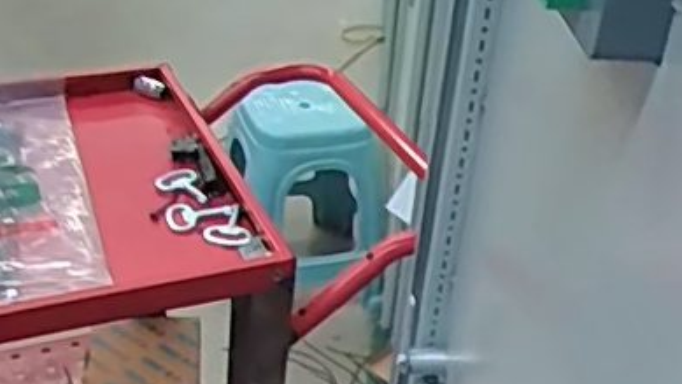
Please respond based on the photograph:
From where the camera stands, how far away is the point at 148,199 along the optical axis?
0.90 metres

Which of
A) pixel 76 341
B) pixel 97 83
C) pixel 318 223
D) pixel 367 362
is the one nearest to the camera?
pixel 97 83

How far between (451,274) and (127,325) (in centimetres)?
46.6

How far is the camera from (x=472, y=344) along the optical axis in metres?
0.84

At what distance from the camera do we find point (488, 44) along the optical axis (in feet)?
2.32

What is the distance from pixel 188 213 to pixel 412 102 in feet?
6.25

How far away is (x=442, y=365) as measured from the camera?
2.717 ft

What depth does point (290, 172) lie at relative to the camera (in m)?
1.99

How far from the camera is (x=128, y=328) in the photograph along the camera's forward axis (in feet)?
3.68

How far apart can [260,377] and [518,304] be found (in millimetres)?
231

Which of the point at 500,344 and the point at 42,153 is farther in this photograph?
the point at 42,153

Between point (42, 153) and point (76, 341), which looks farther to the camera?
point (76, 341)

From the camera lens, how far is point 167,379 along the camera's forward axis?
1.10m

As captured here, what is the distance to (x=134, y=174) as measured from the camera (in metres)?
0.93

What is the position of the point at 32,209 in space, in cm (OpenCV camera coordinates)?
(-27.1, 1.5, 85.5)

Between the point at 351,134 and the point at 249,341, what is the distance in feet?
3.55

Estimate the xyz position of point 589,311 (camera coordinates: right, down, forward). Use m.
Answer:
(0.209, 0.100, 0.830)

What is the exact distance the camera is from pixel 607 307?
82.6 centimetres

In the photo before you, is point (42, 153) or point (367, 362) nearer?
point (42, 153)

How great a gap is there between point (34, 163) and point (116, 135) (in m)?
0.09

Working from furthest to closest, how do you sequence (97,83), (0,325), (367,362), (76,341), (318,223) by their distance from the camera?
(318,223) > (367,362) > (76,341) > (97,83) > (0,325)

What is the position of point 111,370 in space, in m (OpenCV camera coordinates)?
(-0.258, 0.201, 1.097)

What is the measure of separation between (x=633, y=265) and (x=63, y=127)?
1.803ft
